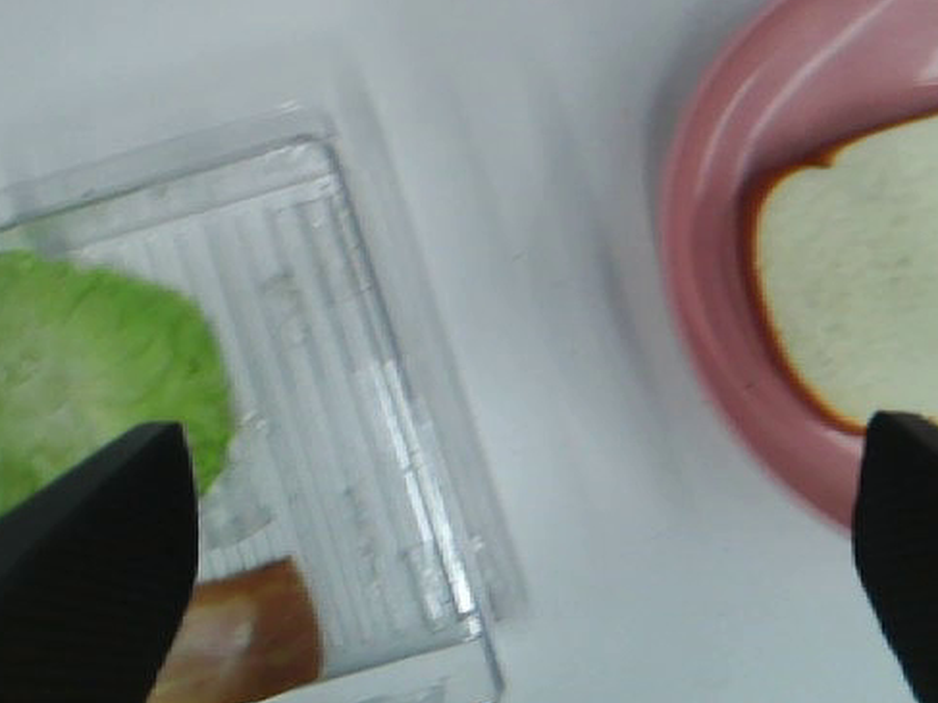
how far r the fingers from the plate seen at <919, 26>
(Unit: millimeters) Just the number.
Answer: 267
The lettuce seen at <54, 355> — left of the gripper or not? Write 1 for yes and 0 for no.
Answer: 1
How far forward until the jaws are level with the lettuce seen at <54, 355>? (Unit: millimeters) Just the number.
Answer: 191
